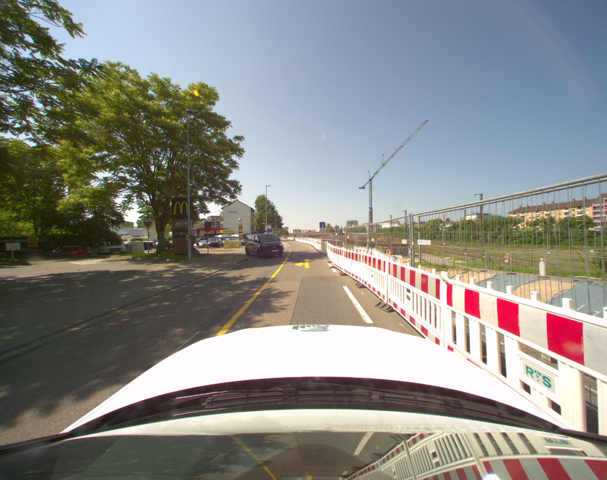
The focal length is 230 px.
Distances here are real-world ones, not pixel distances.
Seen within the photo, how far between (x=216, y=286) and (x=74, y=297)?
3590mm

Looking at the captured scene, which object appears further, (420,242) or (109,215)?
(109,215)

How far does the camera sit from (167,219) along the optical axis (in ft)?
58.9

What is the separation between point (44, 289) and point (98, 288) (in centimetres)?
148

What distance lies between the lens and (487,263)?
23683 mm

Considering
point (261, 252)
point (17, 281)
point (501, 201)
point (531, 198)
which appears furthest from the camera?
point (261, 252)

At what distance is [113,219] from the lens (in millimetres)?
22065

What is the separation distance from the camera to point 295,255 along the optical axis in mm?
18683

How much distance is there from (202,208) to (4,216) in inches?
802

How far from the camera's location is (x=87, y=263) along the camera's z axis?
14308mm

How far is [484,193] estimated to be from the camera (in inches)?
1945

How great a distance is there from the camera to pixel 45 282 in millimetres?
8189

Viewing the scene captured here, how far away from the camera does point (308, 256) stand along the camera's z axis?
17.3m

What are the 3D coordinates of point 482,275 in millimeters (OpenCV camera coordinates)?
(16150, 3389, 21005)

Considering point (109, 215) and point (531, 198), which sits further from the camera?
point (109, 215)

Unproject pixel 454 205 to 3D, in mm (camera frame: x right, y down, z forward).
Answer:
(2103, -464, 3257)

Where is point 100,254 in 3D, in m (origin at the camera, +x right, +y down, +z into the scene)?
(-18.23, 1.34, 19.95)

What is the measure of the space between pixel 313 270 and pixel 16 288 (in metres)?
9.90

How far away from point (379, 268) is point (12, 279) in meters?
13.9

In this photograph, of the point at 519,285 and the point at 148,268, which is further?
the point at 519,285

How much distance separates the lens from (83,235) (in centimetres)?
1889

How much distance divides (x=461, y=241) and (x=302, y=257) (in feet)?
45.3

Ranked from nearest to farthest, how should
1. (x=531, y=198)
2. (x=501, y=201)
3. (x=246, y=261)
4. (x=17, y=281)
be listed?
(x=531, y=198) < (x=501, y=201) < (x=17, y=281) < (x=246, y=261)
